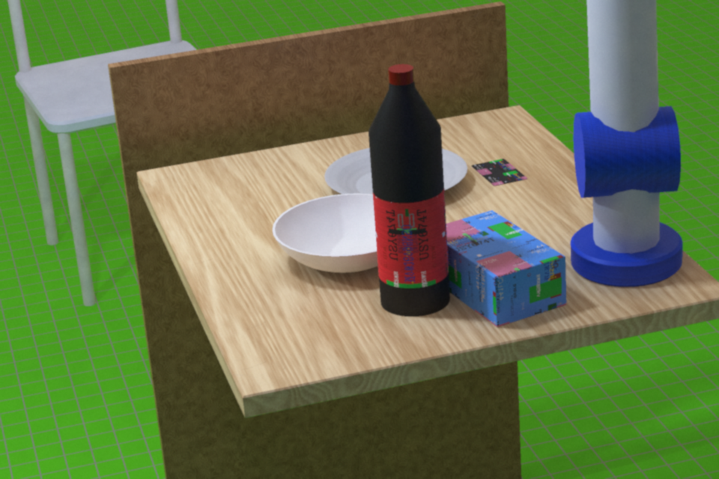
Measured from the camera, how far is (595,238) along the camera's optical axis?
2199 millimetres

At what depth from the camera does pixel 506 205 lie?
241.1cm

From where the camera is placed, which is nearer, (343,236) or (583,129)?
(583,129)

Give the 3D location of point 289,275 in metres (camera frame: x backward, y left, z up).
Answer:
(-2.259, 0.092, -0.047)

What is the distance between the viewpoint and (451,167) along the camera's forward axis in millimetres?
2511

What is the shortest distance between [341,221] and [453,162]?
24.9cm

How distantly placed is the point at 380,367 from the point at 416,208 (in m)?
0.20

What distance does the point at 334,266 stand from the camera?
7.235ft

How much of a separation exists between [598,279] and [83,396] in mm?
1711

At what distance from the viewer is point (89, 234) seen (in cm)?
434.8

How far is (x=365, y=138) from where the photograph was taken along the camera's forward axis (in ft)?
8.78

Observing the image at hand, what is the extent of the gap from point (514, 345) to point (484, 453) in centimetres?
108.9

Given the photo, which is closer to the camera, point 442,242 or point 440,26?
point 442,242

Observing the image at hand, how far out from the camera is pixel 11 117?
16.914ft

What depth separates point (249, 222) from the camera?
2.42 meters

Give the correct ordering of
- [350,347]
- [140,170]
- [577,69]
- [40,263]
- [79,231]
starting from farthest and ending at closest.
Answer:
[577,69]
[40,263]
[79,231]
[140,170]
[350,347]

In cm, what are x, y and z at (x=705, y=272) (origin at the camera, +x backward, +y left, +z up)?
(-218.2, -44.1, -4.2)
